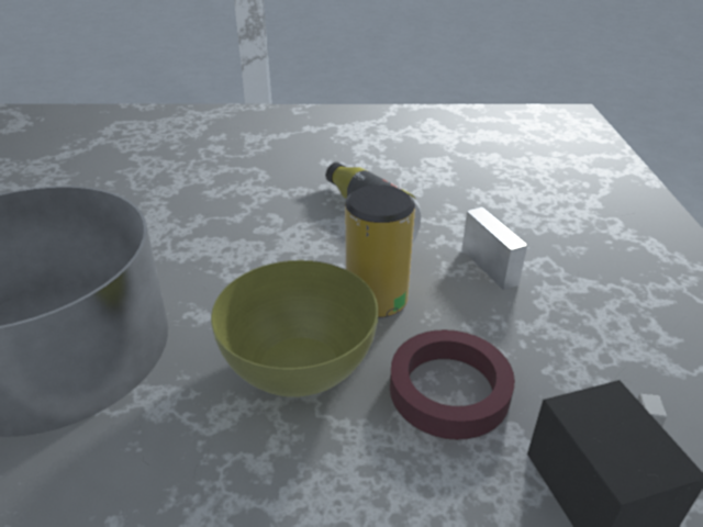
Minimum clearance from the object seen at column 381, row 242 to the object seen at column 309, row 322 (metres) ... 0.020 meters
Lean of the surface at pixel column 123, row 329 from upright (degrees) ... 1°
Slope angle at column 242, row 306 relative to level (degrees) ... 70°
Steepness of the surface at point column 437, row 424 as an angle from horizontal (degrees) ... 89°
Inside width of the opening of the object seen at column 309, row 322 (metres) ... 0.138 meters
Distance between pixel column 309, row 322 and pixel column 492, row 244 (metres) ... 0.217 meters
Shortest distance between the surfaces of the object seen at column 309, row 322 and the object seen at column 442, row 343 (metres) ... 0.025 meters
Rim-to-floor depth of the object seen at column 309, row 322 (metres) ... 0.068 meters
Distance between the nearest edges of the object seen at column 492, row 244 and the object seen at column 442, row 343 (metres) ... 0.108 meters
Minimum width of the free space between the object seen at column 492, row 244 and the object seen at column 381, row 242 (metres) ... 0.099 meters
